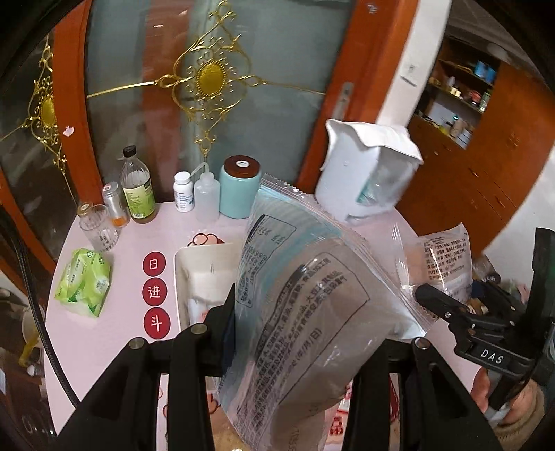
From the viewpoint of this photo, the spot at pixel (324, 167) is 56.7cm away.
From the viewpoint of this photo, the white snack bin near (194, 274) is 40.5cm away.
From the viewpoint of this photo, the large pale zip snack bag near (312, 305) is 6.6cm away.
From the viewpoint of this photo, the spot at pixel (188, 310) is 33.1cm away.
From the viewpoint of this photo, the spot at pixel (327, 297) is 6.5cm away.
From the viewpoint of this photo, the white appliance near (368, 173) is 44.3cm away.
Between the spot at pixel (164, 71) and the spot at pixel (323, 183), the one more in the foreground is the spot at pixel (164, 71).
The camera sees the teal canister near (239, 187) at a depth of 47.1cm.
